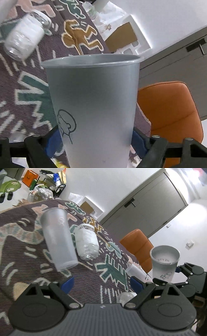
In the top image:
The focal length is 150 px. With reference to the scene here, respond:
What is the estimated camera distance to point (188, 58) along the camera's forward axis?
138.3cm

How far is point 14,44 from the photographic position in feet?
0.800

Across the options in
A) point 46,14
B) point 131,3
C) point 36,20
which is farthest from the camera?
point 131,3

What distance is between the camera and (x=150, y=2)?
1.454m

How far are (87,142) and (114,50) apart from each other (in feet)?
5.601

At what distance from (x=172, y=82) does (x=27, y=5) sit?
649 mm

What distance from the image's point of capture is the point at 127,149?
11.1 cm

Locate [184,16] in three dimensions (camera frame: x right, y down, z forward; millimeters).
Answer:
(826, -690, 1294)

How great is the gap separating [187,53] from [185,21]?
0.331 meters

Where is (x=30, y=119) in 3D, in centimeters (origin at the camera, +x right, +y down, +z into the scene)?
(-13.6, 6.5, 25.7)

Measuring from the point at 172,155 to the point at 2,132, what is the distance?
253 millimetres

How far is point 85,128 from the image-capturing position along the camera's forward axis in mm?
95

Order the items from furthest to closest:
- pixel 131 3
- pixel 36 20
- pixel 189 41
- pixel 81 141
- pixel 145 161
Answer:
pixel 131 3
pixel 189 41
pixel 36 20
pixel 81 141
pixel 145 161

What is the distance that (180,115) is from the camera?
2.265 ft

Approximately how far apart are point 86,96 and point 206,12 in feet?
5.401

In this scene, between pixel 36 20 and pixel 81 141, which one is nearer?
pixel 81 141

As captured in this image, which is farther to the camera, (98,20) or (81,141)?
(98,20)

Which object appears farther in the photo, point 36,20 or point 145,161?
point 36,20

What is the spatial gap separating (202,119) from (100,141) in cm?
174.0

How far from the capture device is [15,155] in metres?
0.073

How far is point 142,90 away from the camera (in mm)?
670

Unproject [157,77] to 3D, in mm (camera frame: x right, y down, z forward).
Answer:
(592, -72, 1631)

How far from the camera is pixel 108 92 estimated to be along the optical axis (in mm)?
88
